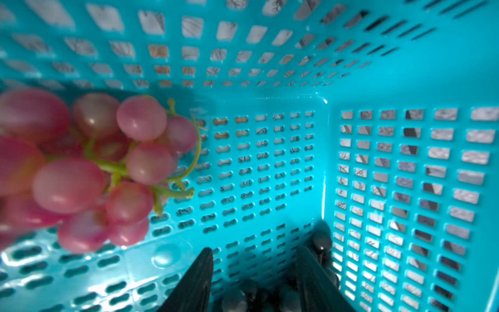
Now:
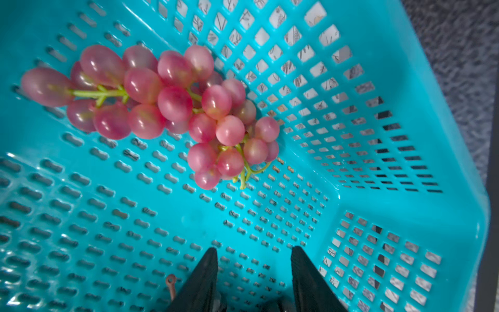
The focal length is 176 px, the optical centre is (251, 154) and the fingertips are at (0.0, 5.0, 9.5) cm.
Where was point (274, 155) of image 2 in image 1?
[197, 126]
